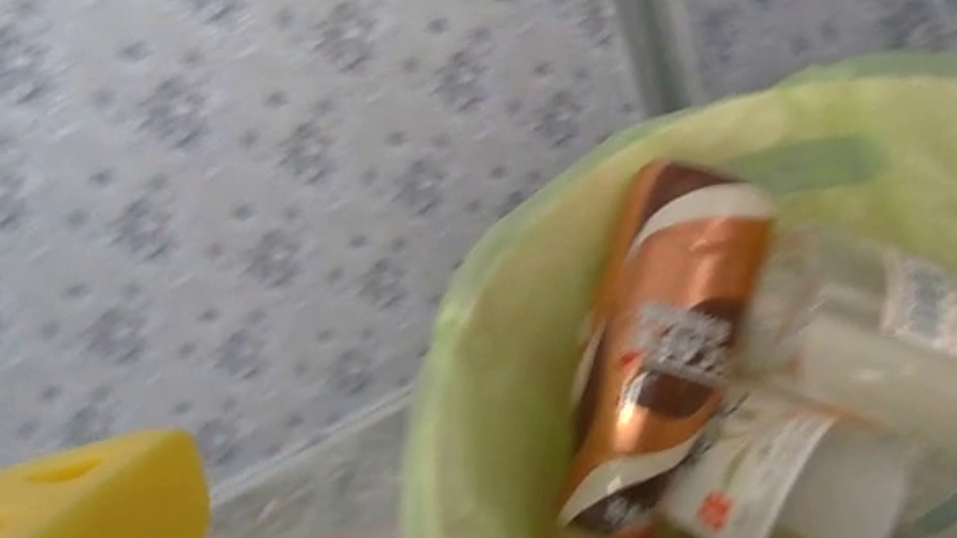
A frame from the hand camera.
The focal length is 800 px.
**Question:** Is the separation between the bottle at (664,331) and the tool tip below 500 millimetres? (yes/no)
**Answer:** yes

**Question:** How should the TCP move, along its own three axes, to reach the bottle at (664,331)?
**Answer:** right by 30 millimetres, then down by 103 millimetres, then forward by 159 millimetres

